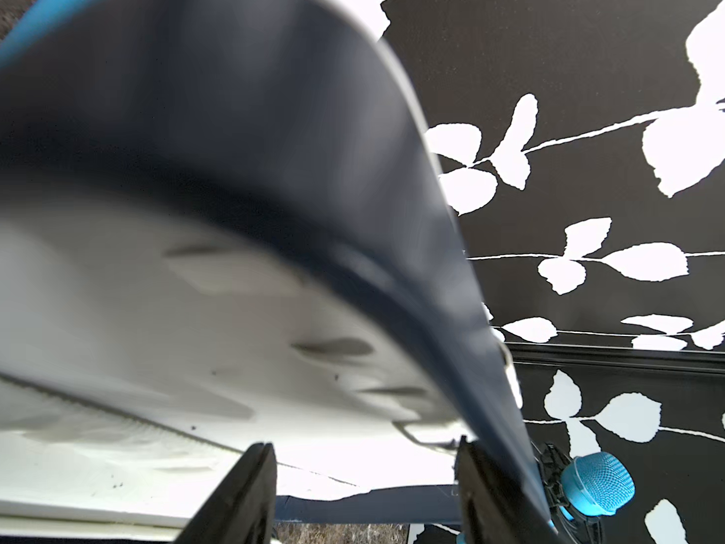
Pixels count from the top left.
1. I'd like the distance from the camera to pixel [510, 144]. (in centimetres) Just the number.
37.9
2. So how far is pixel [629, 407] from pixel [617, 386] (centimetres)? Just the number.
3.9
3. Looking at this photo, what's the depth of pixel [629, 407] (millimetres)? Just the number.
609
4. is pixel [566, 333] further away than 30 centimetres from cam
Yes
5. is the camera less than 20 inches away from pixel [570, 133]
Yes
